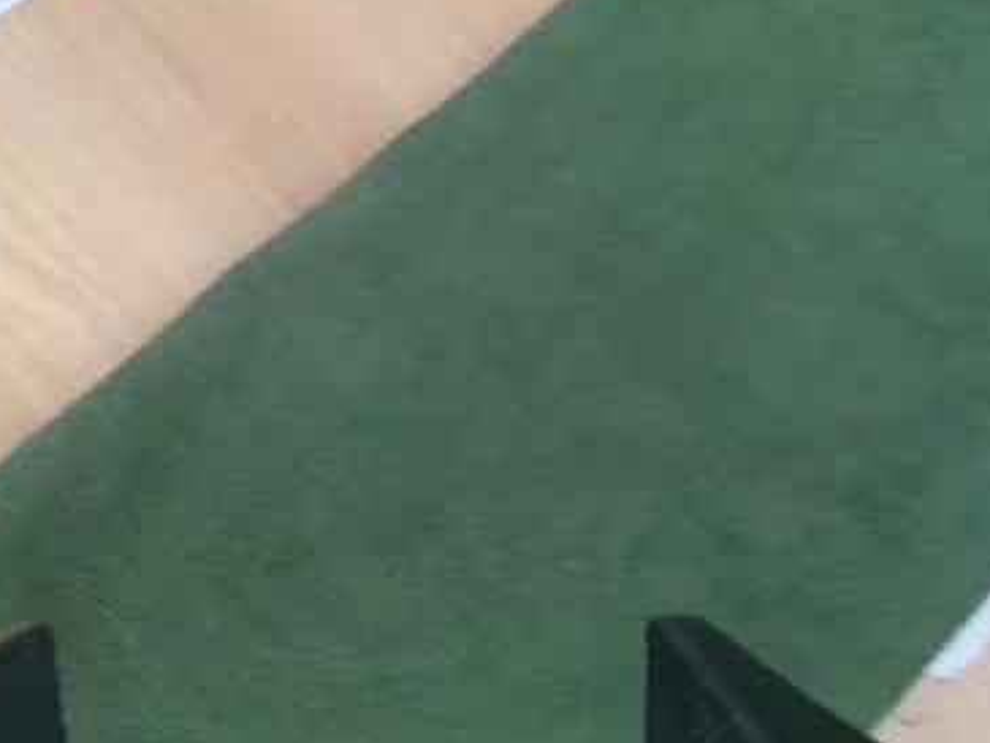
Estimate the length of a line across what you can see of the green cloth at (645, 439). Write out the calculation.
Real size ≈ 18.8 cm
Edges: (372, 166), (900, 693)
Size in pixels = √((900 − 372)² + (693 − 166)²) = 746 px
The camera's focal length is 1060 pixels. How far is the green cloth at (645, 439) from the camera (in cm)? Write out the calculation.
Depth = focal length × real size / size in pixels = 1060 × 18.8 / 746 = 26.7 cm
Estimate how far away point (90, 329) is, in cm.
26.7
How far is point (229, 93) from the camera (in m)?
0.28
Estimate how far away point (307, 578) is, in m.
0.25
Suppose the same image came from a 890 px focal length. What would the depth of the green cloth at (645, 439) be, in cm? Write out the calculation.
Depth = focal length × real size / size in pixels = 890 × 18.8 / 746 = 22.4 cm
